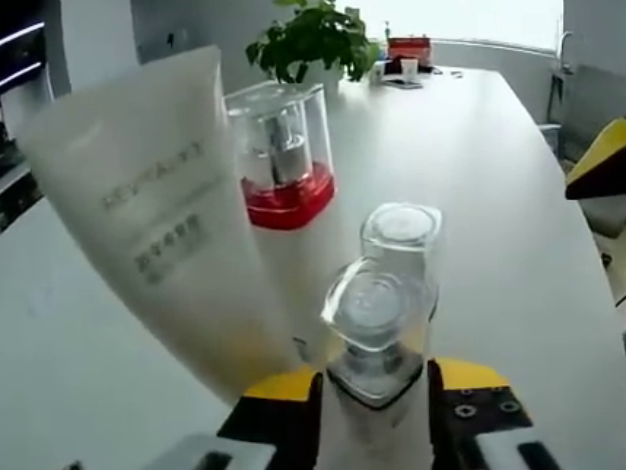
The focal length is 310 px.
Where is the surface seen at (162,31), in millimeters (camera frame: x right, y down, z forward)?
(-1762, -2152, 2539)

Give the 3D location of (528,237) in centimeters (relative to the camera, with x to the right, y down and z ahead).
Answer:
(21.5, 0.4, 25.5)

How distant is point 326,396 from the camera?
174 mm

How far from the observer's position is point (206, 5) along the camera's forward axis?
2.217 m

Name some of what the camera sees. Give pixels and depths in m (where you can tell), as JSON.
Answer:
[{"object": "potted plant", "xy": [313, 40], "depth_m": 0.706}, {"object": "white table", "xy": [518, 254], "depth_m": 0.239}, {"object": "pump bottle", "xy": [280, 152], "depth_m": 0.113}, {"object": "small clear-capped bottle", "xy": [374, 329]}, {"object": "tall white tube", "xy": [169, 225], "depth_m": 0.076}]

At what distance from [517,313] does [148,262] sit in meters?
0.237

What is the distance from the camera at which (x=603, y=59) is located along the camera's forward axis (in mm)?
1128

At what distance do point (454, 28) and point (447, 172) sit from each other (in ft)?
6.703

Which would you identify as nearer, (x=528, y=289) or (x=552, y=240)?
(x=528, y=289)

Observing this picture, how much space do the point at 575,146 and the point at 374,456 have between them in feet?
5.098

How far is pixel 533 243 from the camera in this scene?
0.810 ft

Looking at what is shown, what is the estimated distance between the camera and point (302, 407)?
81 millimetres

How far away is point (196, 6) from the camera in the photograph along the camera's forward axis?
2.255 m

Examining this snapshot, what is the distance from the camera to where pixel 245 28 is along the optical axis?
224.2 cm

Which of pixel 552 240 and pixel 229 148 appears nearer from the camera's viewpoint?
pixel 229 148

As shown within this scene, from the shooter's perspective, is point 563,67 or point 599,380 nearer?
point 599,380

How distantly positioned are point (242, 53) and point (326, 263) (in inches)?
112.95

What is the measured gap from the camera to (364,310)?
7.8 centimetres
